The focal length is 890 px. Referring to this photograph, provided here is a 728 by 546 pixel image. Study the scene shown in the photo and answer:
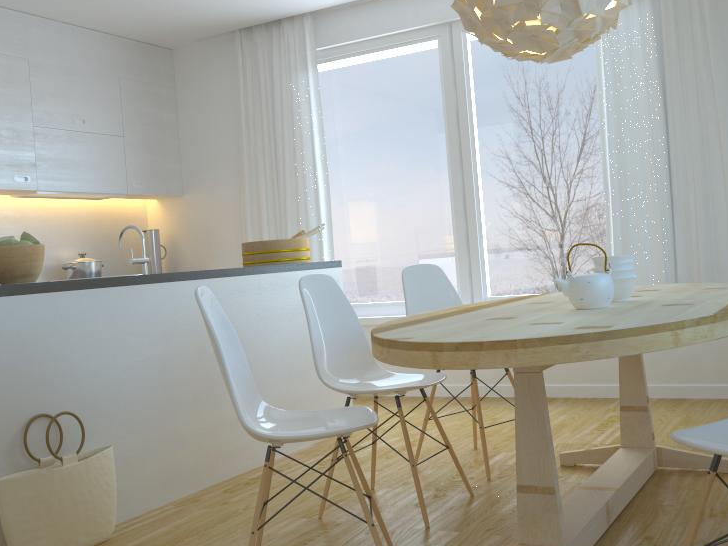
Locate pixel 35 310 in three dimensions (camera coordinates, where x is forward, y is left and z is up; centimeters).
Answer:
(316, 117, -13)

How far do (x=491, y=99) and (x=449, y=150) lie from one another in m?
0.43

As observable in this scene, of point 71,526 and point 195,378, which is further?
point 195,378

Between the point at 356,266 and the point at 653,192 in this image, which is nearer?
the point at 653,192

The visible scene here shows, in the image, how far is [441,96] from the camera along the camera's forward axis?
5883 millimetres

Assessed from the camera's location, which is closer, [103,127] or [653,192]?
[653,192]

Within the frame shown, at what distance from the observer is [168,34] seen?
6.43 meters

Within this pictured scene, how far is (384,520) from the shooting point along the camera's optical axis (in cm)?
321

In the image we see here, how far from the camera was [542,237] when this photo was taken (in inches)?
220

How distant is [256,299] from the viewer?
14.1 ft

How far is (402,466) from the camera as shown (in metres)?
4.02

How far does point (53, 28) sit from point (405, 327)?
427 cm

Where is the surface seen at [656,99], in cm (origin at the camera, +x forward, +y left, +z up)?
(502, -167, 99)

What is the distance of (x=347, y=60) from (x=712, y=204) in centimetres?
268

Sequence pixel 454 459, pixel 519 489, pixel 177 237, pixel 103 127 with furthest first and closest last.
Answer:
pixel 177 237
pixel 103 127
pixel 454 459
pixel 519 489

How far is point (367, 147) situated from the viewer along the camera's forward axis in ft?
20.3

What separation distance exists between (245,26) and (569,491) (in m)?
4.30

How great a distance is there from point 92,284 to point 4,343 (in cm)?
45

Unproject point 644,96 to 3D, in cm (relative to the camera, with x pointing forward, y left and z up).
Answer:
(506, -161, 102)

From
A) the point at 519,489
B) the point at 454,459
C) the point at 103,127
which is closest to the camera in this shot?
the point at 519,489

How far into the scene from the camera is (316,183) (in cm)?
619

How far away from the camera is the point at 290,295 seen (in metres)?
4.56

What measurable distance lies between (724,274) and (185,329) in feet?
9.78
